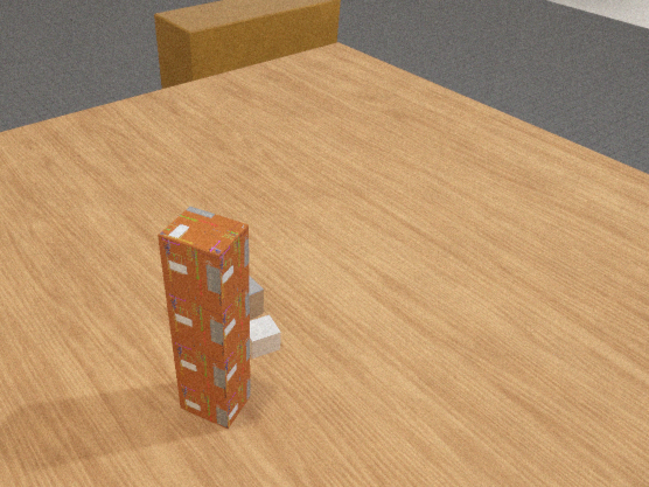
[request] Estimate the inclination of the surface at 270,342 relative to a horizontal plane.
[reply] 89°
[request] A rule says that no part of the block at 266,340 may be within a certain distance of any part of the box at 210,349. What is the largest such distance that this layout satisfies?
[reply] 0.048 m
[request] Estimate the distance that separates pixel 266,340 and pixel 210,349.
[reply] 0.138 m
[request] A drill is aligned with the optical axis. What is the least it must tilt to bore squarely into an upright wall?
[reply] 37°
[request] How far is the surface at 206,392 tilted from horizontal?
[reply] 90°
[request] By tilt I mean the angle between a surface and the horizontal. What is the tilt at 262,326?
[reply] 0°
